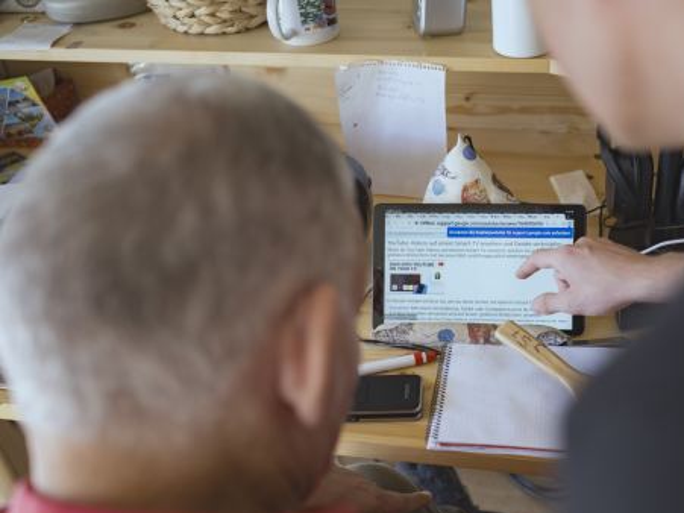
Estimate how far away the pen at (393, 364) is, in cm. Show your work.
Edges: (358, 369), (438, 354)
Actual size parallel to the image plane: about 11.6 cm
Size in pixels = sqrt((438 - 358)^2 + (369 - 354)^2) = 81 px
Focal length: about 800 px
Distance from the camera = focal length * actual size / size in pixels = 800 * 11.6 / 81 = 114.6 cm
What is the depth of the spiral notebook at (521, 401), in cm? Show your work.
Edges: (444, 351), (615, 354)
Actual size parallel to the image plane: about 22.7 cm
Size in pixels = sqrt((615 - 444)^2 + (354 - 351)^2) = 171 px
Distance from the camera = focal length * actual size / size in pixels = 800 * 22.7 / 171 = 106.2 cm
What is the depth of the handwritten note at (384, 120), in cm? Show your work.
Edges: (392, 60), (392, 195)
Actual size parallel to the image plane: about 23.4 cm
Size in pixels = 195 - 60 = 135 px
Distance from the camera = focal length * actual size / size in pixels = 800 * 23.4 / 135 = 138.7 cm
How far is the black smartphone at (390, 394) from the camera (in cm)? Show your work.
Edges: (353, 398), (422, 395)
Actual size parallel to the image plane: about 9.3 cm
Size in pixels = sqrt((422 - 353)^2 + (398 - 395)^2) = 69 px
Distance from the camera = focal length * actual size / size in pixels = 800 * 9.3 / 69 = 107.8 cm
